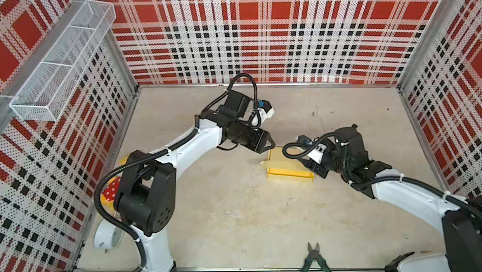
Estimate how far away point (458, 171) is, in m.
0.947
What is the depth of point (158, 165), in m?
0.514
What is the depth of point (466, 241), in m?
0.426
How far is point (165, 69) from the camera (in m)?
1.230
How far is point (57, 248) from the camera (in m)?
0.800
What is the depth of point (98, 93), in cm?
102.2
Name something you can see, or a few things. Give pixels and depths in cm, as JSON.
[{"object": "white wire mesh basket", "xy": [66, 59], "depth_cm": 78.1}, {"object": "green handled pliers", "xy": [313, 254], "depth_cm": 80.3}]
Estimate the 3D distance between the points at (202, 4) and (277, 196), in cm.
69.9
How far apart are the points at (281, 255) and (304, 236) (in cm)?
8.6
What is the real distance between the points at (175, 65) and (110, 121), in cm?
34.0
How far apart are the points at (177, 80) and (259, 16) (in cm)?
47.8
